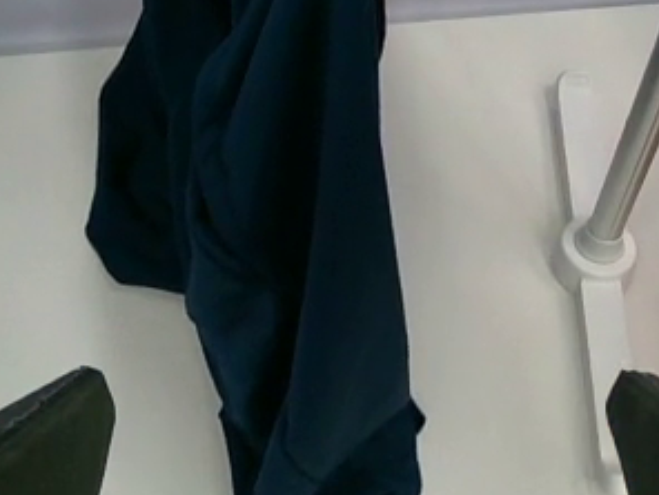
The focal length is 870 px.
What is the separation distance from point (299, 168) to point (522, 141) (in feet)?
1.518

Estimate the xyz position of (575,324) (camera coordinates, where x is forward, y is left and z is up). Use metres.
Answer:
(0.598, -0.172, -0.054)

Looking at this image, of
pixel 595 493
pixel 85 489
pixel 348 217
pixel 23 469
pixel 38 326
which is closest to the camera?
pixel 23 469

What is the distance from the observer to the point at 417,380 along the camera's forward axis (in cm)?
57.0

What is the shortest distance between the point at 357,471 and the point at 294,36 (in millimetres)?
315

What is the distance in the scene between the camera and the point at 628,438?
14.0 centimetres

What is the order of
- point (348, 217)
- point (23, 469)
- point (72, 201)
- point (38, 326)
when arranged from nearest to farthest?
point (23, 469) → point (348, 217) → point (38, 326) → point (72, 201)

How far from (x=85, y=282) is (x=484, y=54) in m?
0.396

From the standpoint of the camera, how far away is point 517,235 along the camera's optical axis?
0.646 m

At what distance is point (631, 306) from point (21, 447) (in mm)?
559

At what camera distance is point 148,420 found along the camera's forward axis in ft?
1.795

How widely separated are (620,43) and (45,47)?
0.509 m

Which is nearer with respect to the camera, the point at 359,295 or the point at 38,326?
the point at 359,295

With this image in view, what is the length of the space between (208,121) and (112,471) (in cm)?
31.0

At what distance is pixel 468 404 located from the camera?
0.558m

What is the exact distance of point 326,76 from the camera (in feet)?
0.809

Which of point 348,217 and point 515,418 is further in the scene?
point 515,418

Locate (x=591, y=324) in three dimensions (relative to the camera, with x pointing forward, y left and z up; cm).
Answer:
(57.8, -17.7, -5.2)

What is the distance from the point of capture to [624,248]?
1.979 feet

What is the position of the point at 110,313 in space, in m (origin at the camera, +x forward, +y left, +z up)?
(0.594, 0.148, -0.045)

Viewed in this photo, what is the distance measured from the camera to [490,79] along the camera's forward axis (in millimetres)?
751

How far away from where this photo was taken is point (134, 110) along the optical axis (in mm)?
697

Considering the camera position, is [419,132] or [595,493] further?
[419,132]
